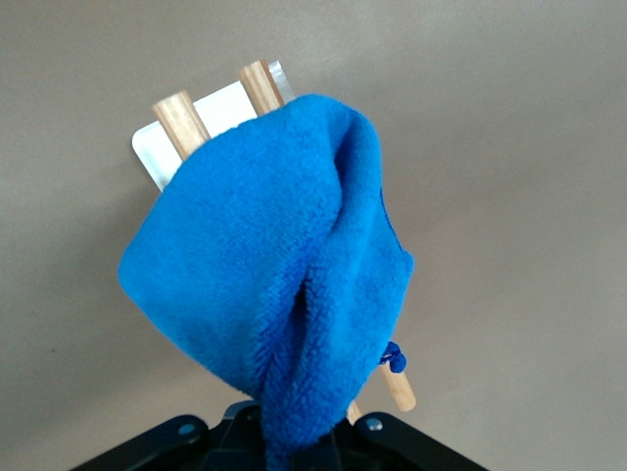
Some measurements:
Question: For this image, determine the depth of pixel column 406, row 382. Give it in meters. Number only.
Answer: 0.256

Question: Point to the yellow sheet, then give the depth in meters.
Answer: Not in view.

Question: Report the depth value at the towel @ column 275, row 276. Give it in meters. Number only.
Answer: 0.105

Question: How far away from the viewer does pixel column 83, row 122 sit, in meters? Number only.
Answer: 0.245

